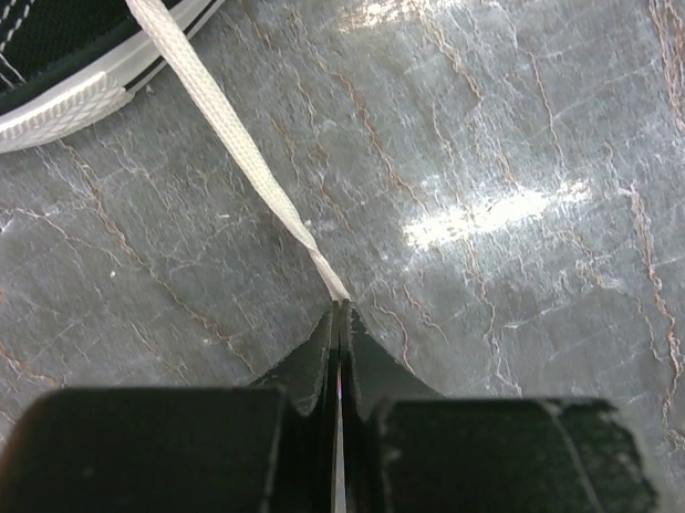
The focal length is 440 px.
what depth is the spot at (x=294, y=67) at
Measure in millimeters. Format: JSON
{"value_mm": 132}
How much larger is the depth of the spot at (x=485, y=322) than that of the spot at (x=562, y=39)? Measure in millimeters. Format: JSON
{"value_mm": 24}
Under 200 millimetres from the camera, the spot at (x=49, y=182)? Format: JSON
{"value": true}
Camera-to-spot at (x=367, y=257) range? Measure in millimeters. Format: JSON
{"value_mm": 148}
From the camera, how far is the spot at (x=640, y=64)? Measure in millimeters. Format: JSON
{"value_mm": 131}
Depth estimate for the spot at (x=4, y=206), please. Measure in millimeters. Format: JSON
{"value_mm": 144}
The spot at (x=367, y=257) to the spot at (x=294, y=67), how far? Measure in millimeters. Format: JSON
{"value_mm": 64}
